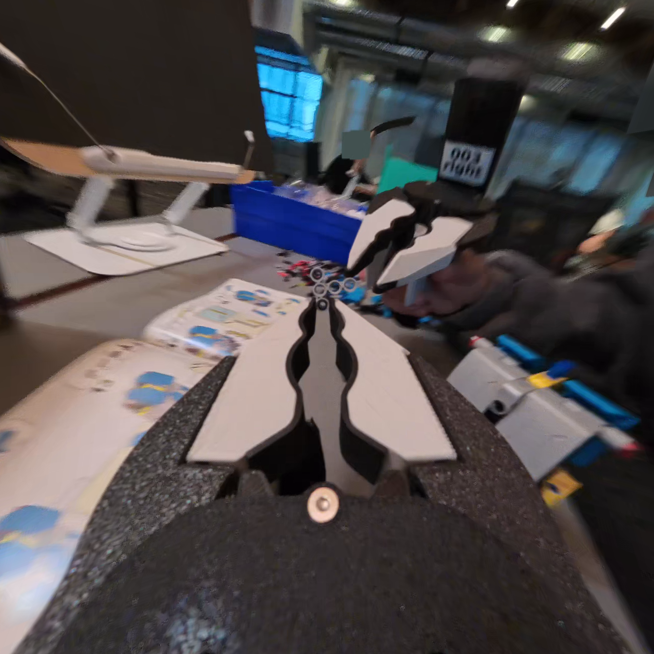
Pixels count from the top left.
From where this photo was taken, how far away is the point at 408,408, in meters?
0.075 meters

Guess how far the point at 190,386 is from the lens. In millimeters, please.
204 millimeters

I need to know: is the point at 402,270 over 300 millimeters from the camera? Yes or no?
No

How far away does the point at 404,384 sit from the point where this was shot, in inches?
3.3 inches

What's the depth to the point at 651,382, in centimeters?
27.0 centimeters

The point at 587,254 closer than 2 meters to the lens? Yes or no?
No

